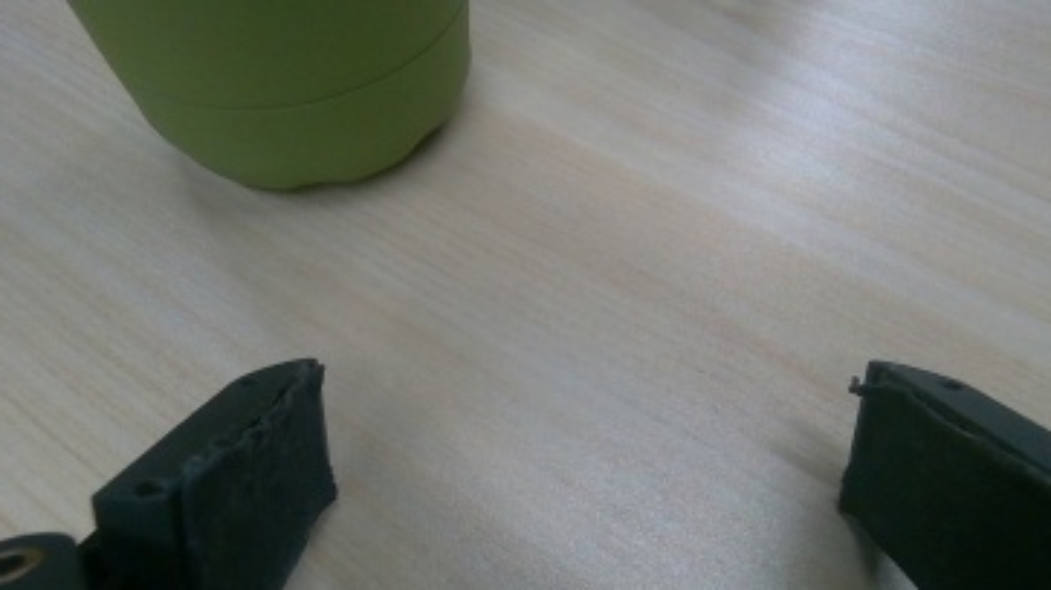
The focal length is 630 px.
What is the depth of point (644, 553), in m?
0.099
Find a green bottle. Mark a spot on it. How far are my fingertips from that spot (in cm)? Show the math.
Where the fingertips would meet: at (578, 395), depth ≈ 11.2 cm
Green bottle: at (296, 91), depth ≈ 10.5 cm
Forward = object depth - fingertip depth = 10.5 - 11.2 = -0.7 cm
Right of the fingertips ≈ -4.8 cm
Down from the fingertips ≈ -5.1 cm
Straight-line distance = √(forward² + right² + down²) = √((-0.7)² + (-4.8)² + (-5.1)²) = 7.0 cm
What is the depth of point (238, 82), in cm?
10.1
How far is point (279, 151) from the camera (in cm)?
11.5
